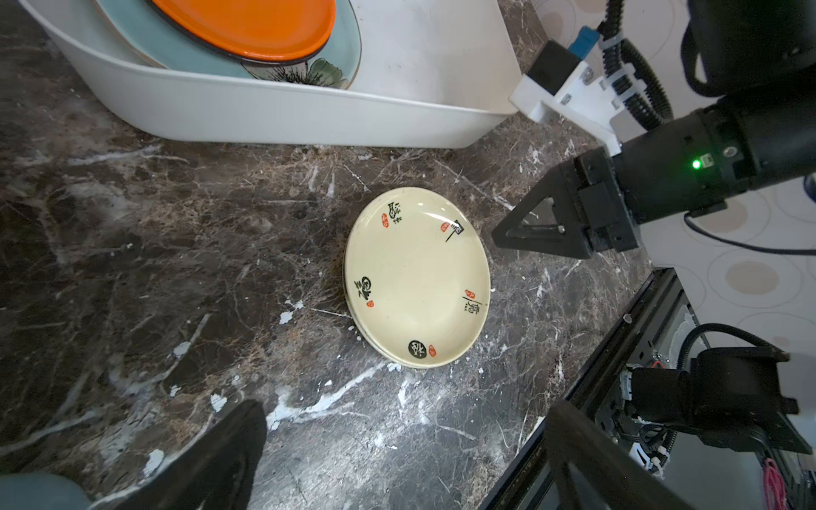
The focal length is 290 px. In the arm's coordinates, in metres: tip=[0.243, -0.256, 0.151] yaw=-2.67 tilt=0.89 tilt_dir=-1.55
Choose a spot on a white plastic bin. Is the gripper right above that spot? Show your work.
White plastic bin: at (437, 78)
Where the gripper would land: (310, 383)
Error right in the image ≈ 0.123 m
Error up in the image ≈ 0.325 m
Image right, in the arm's axes = (cos(yaw), sin(yaw)) = (cos(-2.67), sin(-2.67)) = (-0.891, -0.454)
Image up, in the arm's axes = (-sin(yaw), cos(yaw)) = (0.454, -0.891)
Move = error right * image right + error up * image up = 0.123 * (-0.891, -0.454) + 0.325 * (0.454, -0.891) = (0.038, -0.345) m
Goal = tip + move = (0.243, -0.256) + (0.038, -0.345) = (0.281, -0.601) m
Distance to move = sqrt(0.038^2 + (-0.345)^2) = 0.347 m
Lined up (within 0.02 m)? 0.347 >= 0.02, so no
